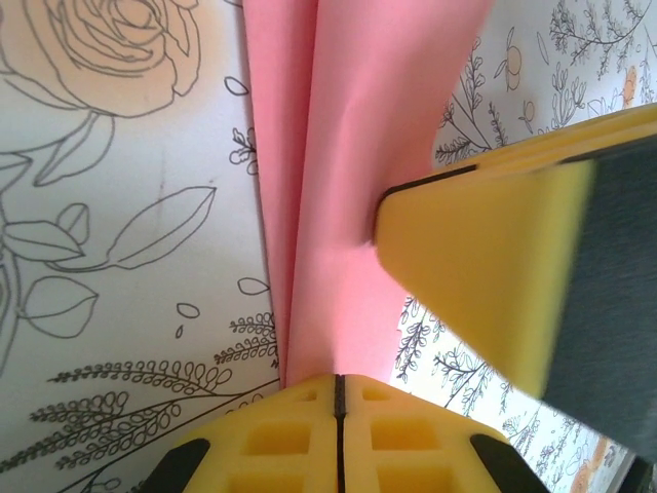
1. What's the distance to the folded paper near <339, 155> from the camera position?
approximately 8.1 centimetres
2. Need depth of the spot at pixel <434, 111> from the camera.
approximately 10.6 centimetres
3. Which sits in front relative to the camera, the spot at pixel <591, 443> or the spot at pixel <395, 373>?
the spot at pixel <395, 373>
